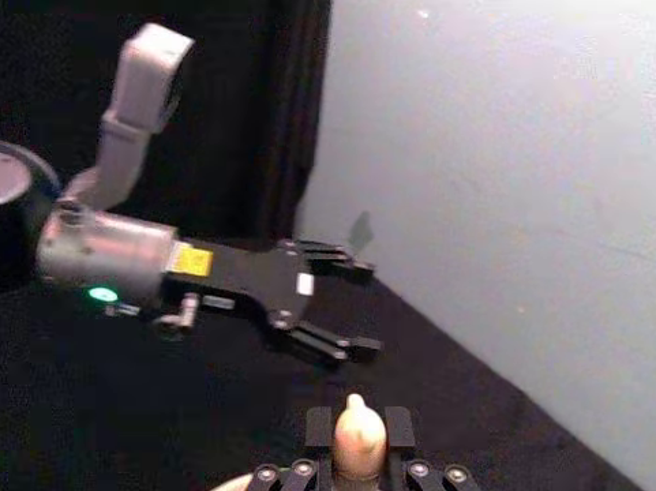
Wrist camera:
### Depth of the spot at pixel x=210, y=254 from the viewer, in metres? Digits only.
0.371

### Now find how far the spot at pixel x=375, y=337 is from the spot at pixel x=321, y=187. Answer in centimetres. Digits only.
42.3

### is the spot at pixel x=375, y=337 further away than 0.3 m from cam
Yep

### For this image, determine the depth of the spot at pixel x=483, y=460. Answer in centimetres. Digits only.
43.3

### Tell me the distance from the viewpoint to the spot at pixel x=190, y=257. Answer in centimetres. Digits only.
36.4

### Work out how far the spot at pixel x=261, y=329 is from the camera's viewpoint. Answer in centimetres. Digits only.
35.1

